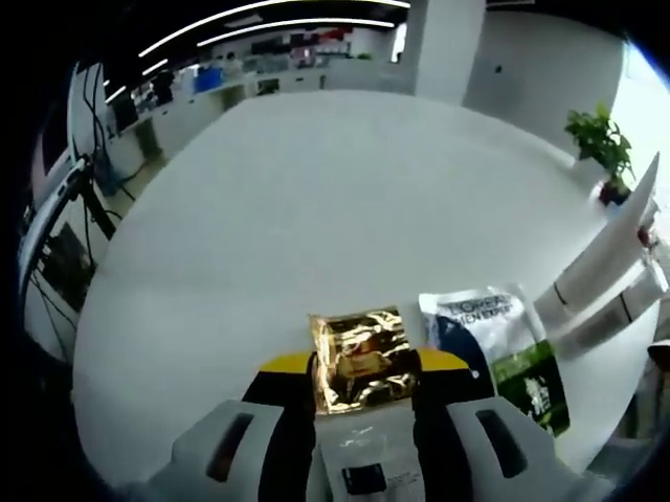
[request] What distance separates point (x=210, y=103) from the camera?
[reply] 145cm
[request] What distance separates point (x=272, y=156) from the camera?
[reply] 29cm
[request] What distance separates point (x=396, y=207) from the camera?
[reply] 22cm
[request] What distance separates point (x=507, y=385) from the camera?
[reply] 11cm
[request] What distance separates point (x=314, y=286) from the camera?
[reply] 16cm
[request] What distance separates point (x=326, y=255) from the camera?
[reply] 18cm
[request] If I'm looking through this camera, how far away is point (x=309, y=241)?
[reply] 19cm
